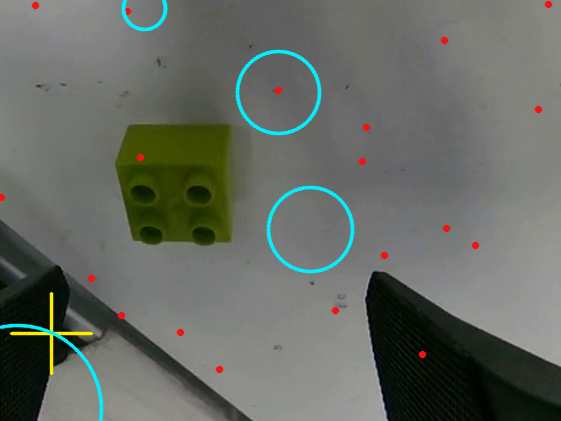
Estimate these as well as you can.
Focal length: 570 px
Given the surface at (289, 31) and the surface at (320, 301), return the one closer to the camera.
the surface at (289, 31)
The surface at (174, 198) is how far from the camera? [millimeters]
around 164 millimetres
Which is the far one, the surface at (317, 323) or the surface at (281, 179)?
the surface at (317, 323)
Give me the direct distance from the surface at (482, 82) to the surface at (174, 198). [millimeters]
around 92 millimetres
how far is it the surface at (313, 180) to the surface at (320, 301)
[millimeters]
around 61 millimetres
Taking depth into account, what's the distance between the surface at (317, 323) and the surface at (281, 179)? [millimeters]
around 77 millimetres
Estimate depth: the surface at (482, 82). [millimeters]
around 161 millimetres
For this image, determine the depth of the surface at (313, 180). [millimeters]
around 184 millimetres
